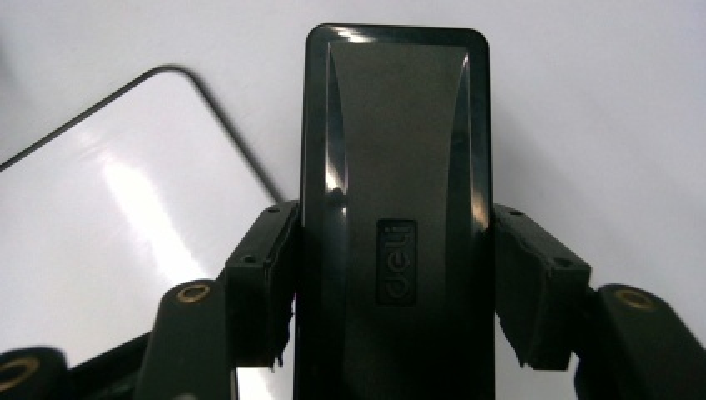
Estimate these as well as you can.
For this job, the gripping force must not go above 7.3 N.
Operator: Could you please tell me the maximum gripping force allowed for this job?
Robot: The maximum gripping force allowed is 7.3 N.
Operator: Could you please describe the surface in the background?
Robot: It is a plain, smooth, pale surface, white or light grey.
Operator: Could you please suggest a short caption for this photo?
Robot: Gripper holding a black deli-branded object
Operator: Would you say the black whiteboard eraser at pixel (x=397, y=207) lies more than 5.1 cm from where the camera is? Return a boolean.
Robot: True
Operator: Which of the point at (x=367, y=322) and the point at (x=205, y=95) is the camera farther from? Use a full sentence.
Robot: For the point at (x=367, y=322) versus the point at (x=205, y=95), the deeper object is the point at (x=205, y=95).
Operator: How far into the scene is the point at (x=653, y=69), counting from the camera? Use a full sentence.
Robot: Seen from the camera, the point at (x=653, y=69) lies at a depth of 17.4 cm.
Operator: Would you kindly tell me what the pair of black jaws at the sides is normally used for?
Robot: They are normally used for gripping and holding objects.
